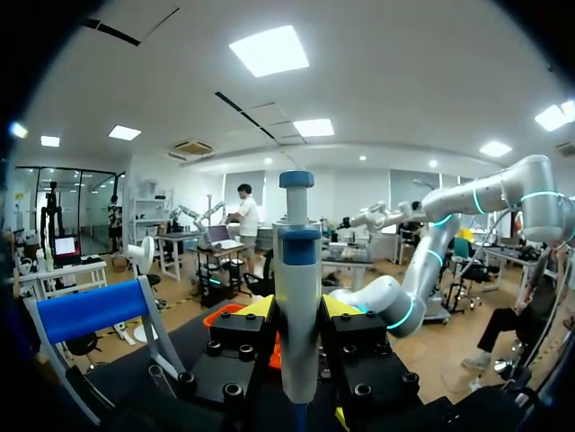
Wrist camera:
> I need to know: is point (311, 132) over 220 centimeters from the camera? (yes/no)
Yes
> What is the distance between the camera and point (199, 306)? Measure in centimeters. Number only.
198
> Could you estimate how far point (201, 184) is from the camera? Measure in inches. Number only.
209
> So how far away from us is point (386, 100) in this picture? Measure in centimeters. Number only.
182
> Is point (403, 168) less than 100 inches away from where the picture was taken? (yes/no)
No
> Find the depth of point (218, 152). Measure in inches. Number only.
161
